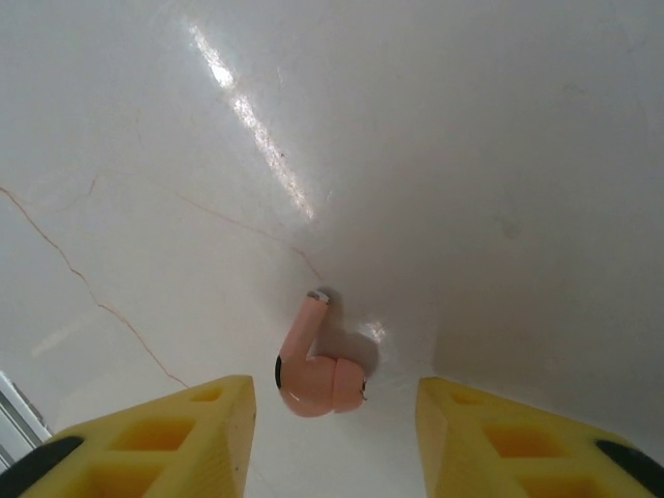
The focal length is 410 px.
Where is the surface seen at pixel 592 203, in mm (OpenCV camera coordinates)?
(50, -9, 77)

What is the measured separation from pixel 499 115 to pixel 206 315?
9.0cm

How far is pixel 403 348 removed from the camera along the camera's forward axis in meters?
0.101

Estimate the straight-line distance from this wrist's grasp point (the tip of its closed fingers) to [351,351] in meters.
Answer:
0.015

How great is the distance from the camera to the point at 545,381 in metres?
0.093

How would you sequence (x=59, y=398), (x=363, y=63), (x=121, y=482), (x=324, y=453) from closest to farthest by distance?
1. (x=121, y=482)
2. (x=363, y=63)
3. (x=324, y=453)
4. (x=59, y=398)

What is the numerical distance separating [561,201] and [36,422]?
8.10 inches

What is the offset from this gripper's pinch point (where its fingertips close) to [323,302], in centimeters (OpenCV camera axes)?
(-0.3, -2.1, 0.6)

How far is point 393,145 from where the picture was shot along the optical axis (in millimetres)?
84

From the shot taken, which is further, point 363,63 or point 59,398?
point 59,398

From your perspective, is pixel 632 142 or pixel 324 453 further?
pixel 324 453

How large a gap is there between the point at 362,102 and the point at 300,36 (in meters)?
0.018

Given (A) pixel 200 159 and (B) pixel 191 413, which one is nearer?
(B) pixel 191 413

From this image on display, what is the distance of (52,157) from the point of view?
11.3 cm

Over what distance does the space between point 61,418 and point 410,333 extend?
0.488ft

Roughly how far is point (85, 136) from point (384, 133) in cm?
8.0

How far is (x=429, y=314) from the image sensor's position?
3.76 inches

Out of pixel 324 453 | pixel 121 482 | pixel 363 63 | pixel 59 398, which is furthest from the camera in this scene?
pixel 59 398

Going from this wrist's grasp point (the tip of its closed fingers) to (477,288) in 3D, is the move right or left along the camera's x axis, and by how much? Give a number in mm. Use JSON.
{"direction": "right", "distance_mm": 31}

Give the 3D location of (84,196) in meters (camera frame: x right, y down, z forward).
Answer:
(-0.070, -0.015, 0.115)

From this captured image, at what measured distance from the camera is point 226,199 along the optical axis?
101mm

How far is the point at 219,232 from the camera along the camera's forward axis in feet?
0.345

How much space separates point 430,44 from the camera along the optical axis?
0.076m

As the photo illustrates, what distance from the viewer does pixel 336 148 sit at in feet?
0.289

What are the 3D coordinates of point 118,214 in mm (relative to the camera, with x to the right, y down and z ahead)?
(-59, -10, 113)

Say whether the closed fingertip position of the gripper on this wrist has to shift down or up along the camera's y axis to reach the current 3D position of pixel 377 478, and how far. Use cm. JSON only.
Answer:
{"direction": "down", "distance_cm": 3.4}
